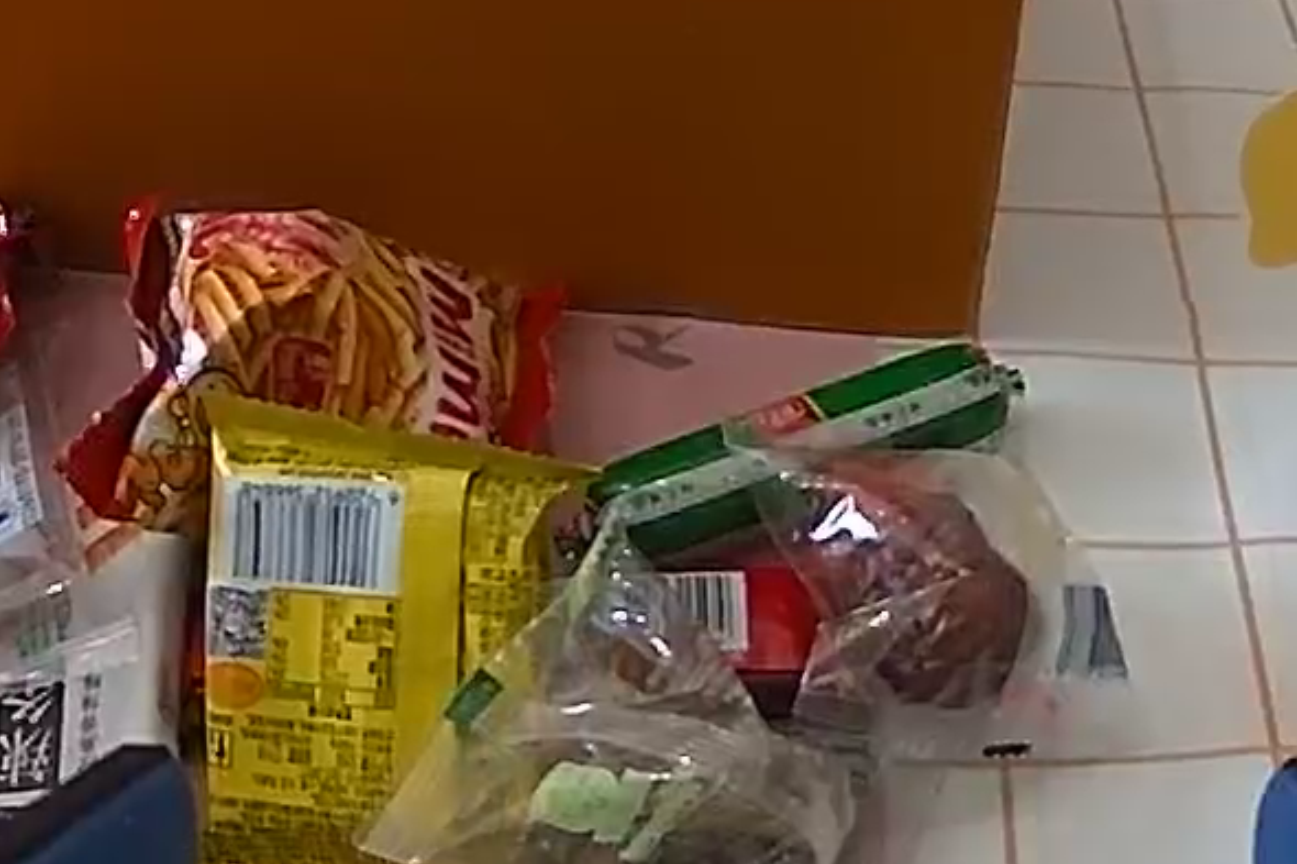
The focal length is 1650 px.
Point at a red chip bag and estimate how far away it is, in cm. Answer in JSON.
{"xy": [322, 326], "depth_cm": 28.7}
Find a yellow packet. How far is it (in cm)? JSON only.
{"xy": [337, 634], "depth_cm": 26.5}
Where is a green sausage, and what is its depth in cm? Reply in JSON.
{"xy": [818, 421], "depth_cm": 30.8}
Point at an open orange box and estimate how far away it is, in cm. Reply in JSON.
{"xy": [361, 18], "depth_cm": 30.4}
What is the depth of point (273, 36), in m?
0.31
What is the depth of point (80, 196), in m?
0.34
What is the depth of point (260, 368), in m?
0.28
